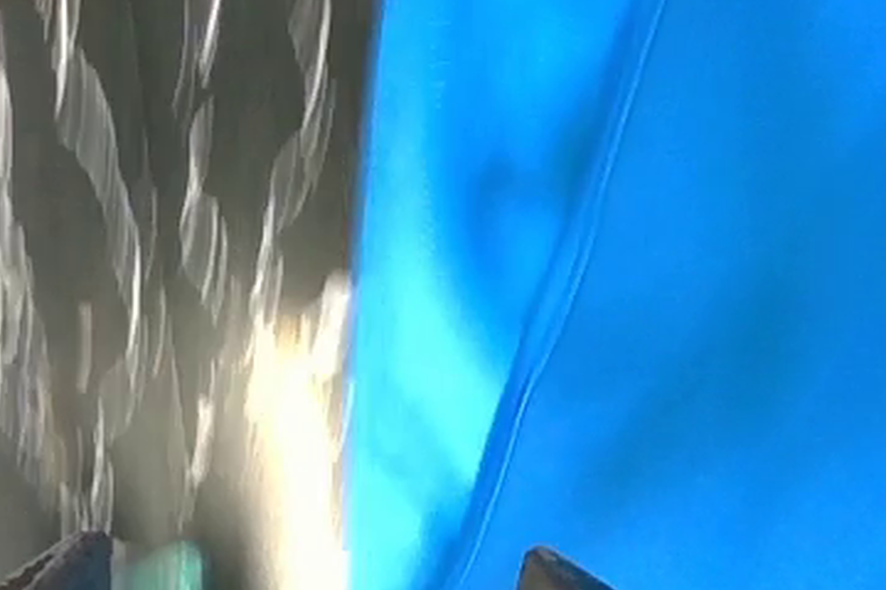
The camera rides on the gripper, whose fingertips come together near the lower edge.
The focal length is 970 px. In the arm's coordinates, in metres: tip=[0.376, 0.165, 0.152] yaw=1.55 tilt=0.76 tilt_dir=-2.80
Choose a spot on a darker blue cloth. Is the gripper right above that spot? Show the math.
Darker blue cloth: pixel (727, 234)
Going straight down, the gripper lands at: (458, 431)
Error right in the picture ≈ 0.069 m
Error up in the picture ≈ 0.054 m
Picture right, in the arm's axes = (cos(yaw), sin(yaw)) = (cos(1.55), sin(1.55)) = (0.021, 1.000)
Picture up, in the arm's axes = (-sin(yaw), cos(yaw)) = (-1.000, 0.021)
Move = error right × picture right + error up × picture up = 0.069 × (0.021, 1.000) + 0.054 × (-1.000, 0.021) = (-0.053, 0.070) m
Goal = tip + move = (0.376, 0.165) + (-0.053, 0.070) = (0.323, 0.235) m
Length of the move = √((-0.053)² + 0.070²) = 0.088 m
Lined up (within 0.02 m)? 0.088 ≥ 0.02, so no
